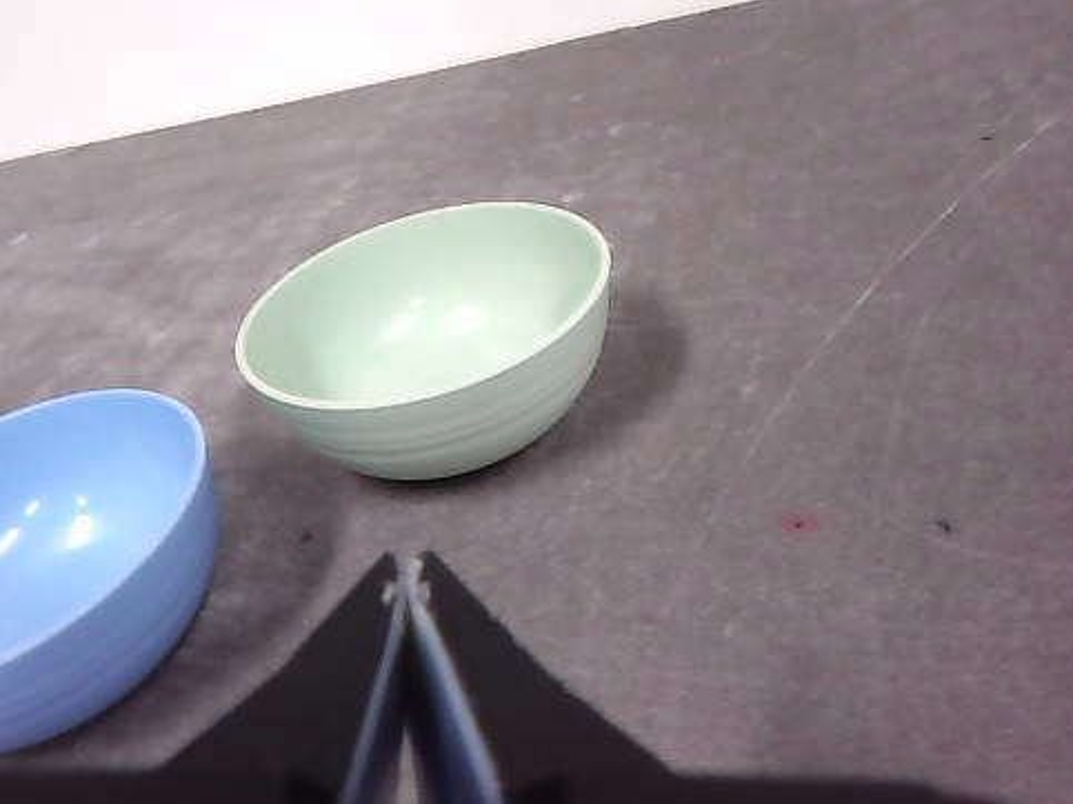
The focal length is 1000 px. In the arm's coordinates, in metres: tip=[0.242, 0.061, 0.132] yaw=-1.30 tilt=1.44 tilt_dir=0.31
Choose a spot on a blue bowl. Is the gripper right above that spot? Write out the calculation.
Blue bowl: at (18, 576)
Going straight down, the gripper lands: below the image
Gap right in the image ≈ -0.167 m
Gap up in the image ≈ 0.173 m
Image right, in the arm's axes = (cos(yaw), sin(yaw)) = (cos(-1.30), sin(-1.30)) = (0.267, -0.964)
Image up, in the arm's axes = (-sin(yaw), cos(yaw)) = (0.964, 0.267)
Move = gap right * image right + gap up * image up = -0.167 * (0.267, -0.964) + 0.173 * (0.964, 0.267) = (0.122, 0.207) m
Target = tip + move = (0.242, 0.061) + (0.122, 0.207) = (0.364, 0.268) m
Length of the move = sqrt(0.122^2 + 0.207^2) = 0.240 m
Lined up (within 0.02 m)? 0.240 >= 0.02, so no
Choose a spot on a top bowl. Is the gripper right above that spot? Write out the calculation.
Top bowl: at (438, 338)
Going straight down, the gripper lands: below the image
Gap right in the image ≈ -0.010 m
Gap up in the image ≈ 0.265 m
Image right, in the arm's axes = (cos(yaw), sin(yaw)) = (cos(-1.30), sin(-1.30)) = (0.267, -0.964)
Image up, in the arm's axes = (-sin(yaw), cos(yaw)) = (0.964, 0.267)
Move = gap right * image right + gap up * image up = -0.010 * (0.267, -0.964) + 0.265 * (0.964, 0.267) = (0.253, 0.080) m
Target = tip + move = (0.242, 0.061) + (0.253, 0.080) = (0.495, 0.141) m
Length of the move = sqrt(0.253^2 + 0.080^2) = 0.265 m
Lined up (within 0.02 m)? 0.265 >= 0.02, so no
